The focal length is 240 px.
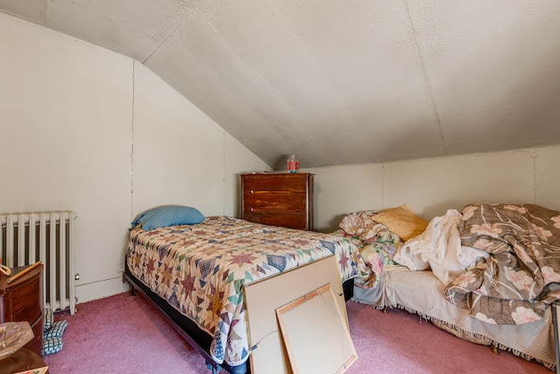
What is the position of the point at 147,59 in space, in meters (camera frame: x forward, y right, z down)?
(2.61, -1.46, -1.40)

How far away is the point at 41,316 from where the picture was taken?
4.66 feet

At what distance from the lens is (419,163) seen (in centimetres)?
270

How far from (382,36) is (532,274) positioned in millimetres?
1830

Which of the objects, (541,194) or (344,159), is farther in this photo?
(344,159)

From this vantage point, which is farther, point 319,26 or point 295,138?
point 295,138

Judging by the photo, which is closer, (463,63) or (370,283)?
(463,63)

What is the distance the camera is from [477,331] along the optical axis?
1673 millimetres

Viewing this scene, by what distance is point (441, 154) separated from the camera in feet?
8.31

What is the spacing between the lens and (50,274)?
199 cm

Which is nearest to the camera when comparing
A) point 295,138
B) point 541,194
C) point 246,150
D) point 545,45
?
point 545,45

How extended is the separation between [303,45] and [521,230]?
6.92ft

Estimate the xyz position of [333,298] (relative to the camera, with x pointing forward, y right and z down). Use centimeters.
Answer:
(160, 36, 75)

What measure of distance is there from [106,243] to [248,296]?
204 centimetres

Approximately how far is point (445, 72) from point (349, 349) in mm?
1997

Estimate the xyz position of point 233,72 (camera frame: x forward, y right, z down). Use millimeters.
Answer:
(2347, -457, -1132)

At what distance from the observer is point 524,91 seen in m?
1.66

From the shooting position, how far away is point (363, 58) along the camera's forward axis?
1801mm

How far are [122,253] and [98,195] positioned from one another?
2.14ft

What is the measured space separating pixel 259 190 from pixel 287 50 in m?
1.75

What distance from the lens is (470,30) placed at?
1422 mm

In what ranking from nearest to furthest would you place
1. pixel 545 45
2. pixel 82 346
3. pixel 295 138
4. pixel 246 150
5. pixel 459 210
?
1. pixel 545 45
2. pixel 82 346
3. pixel 459 210
4. pixel 295 138
5. pixel 246 150

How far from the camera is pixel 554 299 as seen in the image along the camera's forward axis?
4.76 ft
